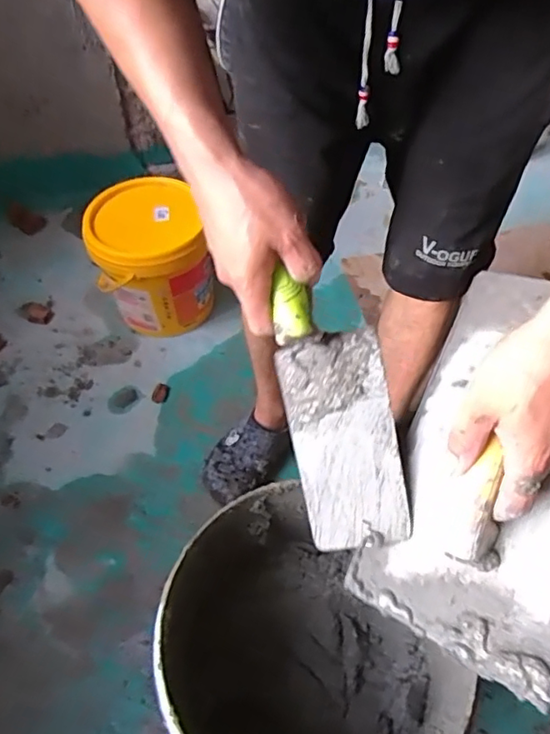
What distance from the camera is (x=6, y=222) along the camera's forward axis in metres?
1.417

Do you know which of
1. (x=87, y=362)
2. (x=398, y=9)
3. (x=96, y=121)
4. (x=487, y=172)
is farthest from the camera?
(x=96, y=121)

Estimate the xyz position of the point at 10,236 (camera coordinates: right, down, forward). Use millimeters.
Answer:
(-663, -328, 1394)

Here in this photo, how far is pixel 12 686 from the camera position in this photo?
813 millimetres

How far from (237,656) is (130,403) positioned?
556 millimetres

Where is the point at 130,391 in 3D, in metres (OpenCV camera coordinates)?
(-0.291, 0.049, 1.120)

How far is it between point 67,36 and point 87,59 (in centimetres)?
6.2

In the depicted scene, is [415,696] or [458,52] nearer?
[458,52]

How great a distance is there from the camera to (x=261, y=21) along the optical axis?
0.547 metres

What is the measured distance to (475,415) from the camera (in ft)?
1.161

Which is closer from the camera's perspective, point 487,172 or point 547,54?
point 547,54

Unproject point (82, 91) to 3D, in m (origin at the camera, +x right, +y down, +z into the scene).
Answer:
(-0.445, -0.637, 1.284)

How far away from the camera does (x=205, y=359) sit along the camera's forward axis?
3.809 feet

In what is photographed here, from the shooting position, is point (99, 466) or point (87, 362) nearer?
point (99, 466)

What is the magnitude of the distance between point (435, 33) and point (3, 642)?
99.8 centimetres

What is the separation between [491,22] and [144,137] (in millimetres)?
1087

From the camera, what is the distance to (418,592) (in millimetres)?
426

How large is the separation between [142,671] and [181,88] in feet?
2.607

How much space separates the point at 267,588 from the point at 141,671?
270 millimetres

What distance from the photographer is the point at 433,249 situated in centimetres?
68.5

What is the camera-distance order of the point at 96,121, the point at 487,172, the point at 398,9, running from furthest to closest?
the point at 96,121 > the point at 487,172 > the point at 398,9

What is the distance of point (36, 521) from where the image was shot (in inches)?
37.84

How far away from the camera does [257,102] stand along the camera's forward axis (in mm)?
571
